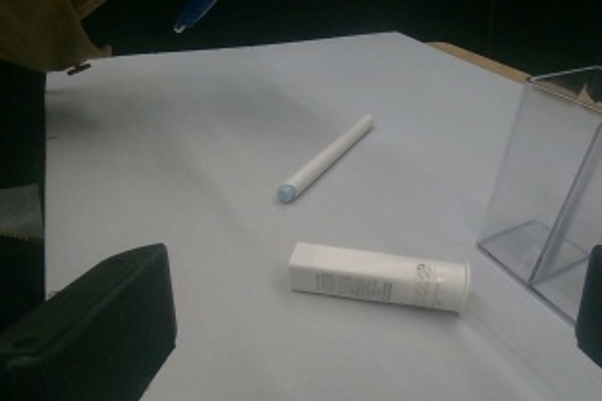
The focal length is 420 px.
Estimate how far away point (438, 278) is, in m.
0.200
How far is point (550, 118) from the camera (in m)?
0.188
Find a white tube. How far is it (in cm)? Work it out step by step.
Location: (340, 272)
Edges: (289, 264), (467, 289)
Apparent size = sqrt((467 - 289)^2 + (289 - 264)^2) = 180 px
Physical size: about 8.6 cm
Distance from the camera = focal length * physical size / apparent size = 420 * 8.6 / 180 = 20.1 cm
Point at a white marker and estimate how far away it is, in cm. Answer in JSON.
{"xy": [298, 184], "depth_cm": 28.6}
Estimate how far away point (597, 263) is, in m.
0.080
